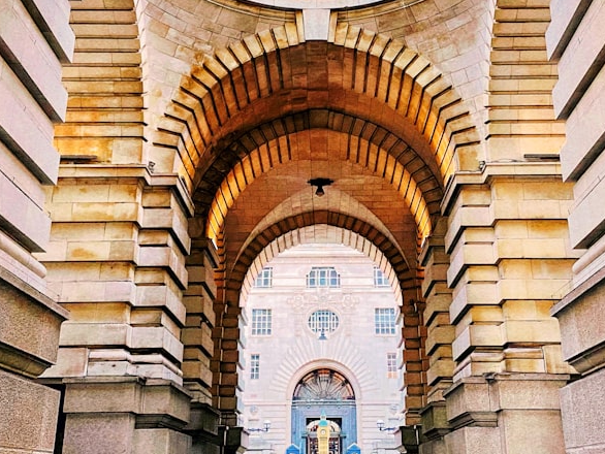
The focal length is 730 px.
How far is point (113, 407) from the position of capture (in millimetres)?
12237

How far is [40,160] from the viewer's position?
687cm

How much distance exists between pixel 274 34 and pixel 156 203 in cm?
443

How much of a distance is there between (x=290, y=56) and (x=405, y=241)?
32.5 feet

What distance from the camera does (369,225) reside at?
2515 cm

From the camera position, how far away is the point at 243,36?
50.2 feet

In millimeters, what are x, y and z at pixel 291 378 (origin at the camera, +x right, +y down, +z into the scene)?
(-660, 9295, 45928)

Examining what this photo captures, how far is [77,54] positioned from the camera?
1367 centimetres

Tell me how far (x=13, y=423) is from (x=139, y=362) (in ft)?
24.1

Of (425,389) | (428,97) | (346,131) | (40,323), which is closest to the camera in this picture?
(40,323)

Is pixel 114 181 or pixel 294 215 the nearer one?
pixel 114 181

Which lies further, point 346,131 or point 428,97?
point 346,131

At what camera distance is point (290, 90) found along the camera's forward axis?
17.1 m

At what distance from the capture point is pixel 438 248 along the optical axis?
17.0 metres

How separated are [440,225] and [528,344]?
4587mm

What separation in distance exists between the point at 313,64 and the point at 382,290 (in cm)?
3173

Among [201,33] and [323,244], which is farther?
[323,244]

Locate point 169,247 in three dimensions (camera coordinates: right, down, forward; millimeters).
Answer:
(-2527, 375, 14093)

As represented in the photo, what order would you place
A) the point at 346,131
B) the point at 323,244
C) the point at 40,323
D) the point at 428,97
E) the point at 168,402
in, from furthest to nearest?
1. the point at 323,244
2. the point at 346,131
3. the point at 428,97
4. the point at 168,402
5. the point at 40,323

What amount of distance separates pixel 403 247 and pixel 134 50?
12.8 meters

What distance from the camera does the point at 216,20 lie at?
15150 millimetres

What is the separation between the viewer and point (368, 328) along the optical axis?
4622cm

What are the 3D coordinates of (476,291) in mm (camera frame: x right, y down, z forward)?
(3123, 1151, 13218)
